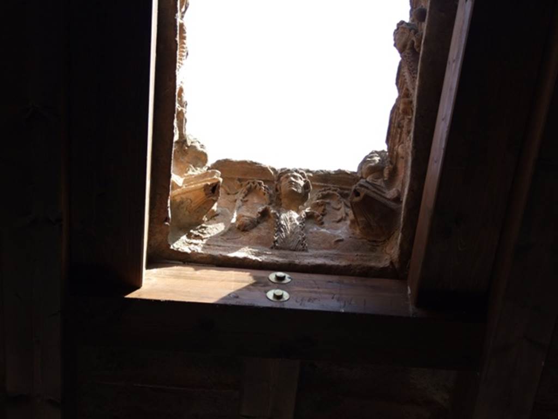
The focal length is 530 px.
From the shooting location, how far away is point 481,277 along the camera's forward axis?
1.59 m

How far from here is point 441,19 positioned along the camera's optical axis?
151 centimetres

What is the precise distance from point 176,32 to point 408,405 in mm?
1429

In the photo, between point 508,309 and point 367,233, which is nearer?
point 508,309

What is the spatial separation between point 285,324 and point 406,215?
525mm

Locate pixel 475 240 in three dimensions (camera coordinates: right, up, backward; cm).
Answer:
(57, -9, -154)

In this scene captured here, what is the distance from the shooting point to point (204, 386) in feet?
5.93

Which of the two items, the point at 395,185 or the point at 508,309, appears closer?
the point at 508,309

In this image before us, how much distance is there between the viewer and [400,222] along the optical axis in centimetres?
179

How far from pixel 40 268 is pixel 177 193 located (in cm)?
57

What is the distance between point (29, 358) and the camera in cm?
154

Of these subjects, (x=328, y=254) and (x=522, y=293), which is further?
(x=328, y=254)

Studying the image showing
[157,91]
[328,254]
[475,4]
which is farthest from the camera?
[328,254]

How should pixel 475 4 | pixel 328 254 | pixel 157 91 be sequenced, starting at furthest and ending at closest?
1. pixel 328 254
2. pixel 157 91
3. pixel 475 4

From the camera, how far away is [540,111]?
52.9 inches

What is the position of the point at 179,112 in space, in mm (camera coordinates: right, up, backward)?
(-346, 338, -1847)

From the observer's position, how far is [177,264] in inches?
70.6

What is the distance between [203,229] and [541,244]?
113cm

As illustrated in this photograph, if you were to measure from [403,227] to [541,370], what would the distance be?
582mm

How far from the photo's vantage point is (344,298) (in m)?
1.64

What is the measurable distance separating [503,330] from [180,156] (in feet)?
4.13

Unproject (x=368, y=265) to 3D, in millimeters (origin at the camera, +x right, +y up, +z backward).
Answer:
(305, -191, -1819)

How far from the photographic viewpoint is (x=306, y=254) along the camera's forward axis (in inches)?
74.4
